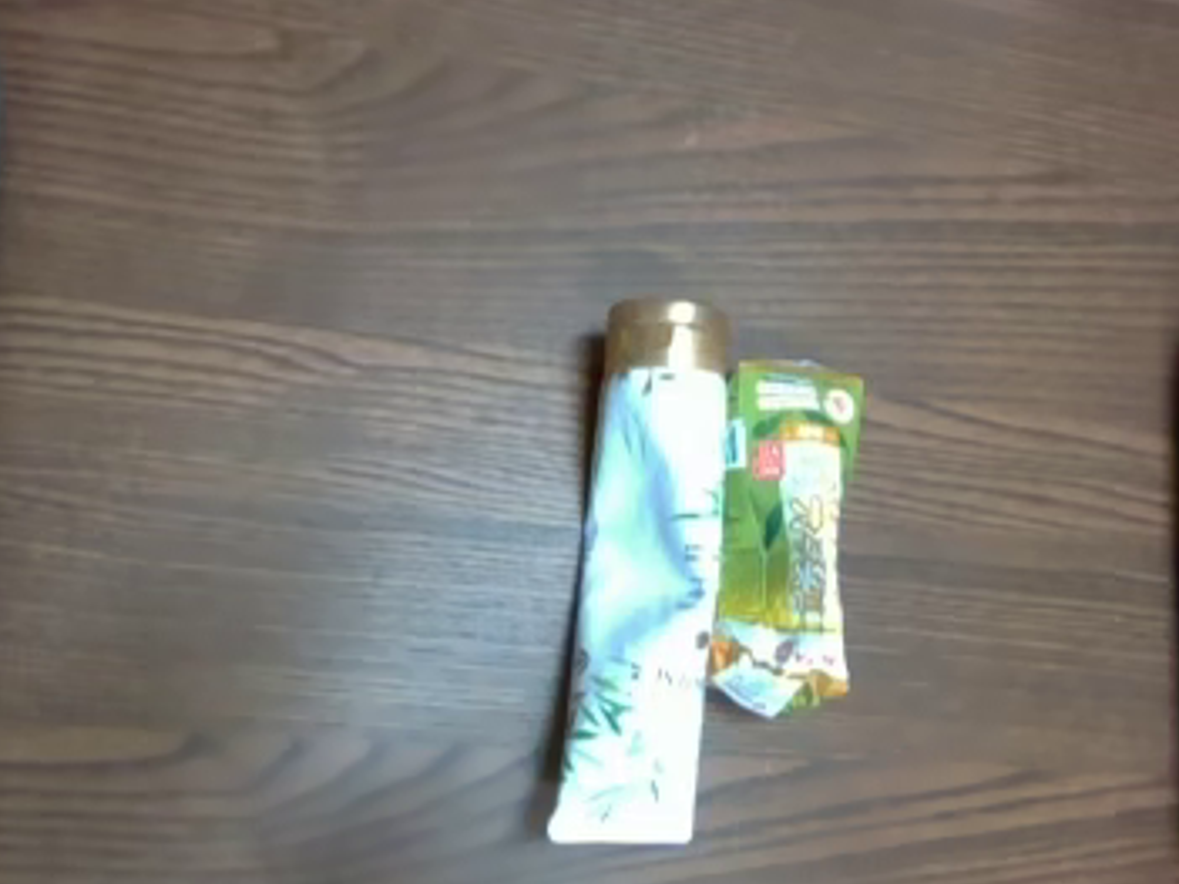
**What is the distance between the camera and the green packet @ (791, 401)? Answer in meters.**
0.432 m

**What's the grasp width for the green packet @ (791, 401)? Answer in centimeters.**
4.4 cm

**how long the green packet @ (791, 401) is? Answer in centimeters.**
13.9 cm

